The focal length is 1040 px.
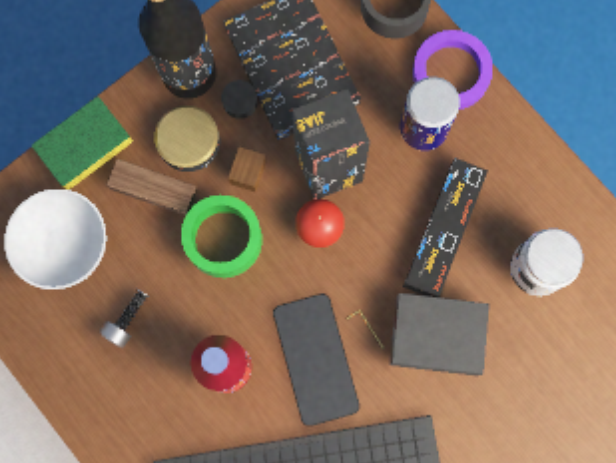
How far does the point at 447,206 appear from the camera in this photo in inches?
53.10

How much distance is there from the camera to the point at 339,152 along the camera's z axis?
1188 mm

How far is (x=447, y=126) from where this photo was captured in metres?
1.304

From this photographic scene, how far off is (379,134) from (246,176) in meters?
0.194

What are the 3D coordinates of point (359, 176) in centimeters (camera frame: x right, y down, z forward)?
(6.8, -7.2, 135.2)

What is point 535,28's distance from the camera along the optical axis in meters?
2.369

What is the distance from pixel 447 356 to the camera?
4.259ft

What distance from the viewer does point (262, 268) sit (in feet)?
4.512

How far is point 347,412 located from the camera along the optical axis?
1333 mm

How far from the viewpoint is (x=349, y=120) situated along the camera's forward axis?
1.194 meters

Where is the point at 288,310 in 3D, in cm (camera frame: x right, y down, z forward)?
(-2.6, 10.3, 135.7)

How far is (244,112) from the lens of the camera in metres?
1.391

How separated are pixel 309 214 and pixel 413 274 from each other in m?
0.154

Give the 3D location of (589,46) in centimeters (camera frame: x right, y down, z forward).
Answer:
(64.3, -42.2, 236.0)
